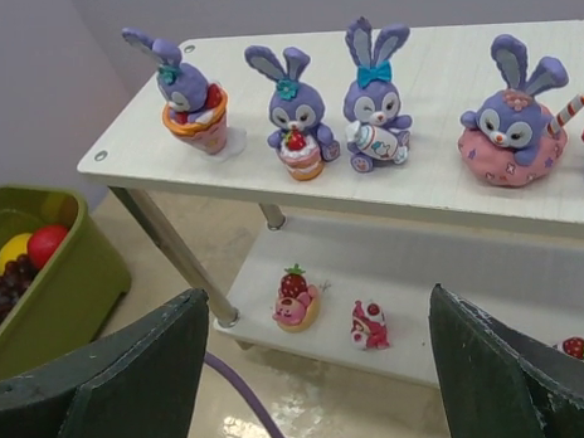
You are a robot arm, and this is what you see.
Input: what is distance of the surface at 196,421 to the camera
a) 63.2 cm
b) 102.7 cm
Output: a
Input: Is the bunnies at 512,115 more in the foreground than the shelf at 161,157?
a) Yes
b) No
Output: a
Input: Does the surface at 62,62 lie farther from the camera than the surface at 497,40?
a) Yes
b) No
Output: a
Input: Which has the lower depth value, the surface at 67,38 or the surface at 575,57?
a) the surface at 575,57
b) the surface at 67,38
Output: a
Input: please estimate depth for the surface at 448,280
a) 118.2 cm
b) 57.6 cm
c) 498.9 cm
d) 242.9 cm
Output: b
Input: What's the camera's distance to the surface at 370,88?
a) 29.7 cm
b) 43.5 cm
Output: a
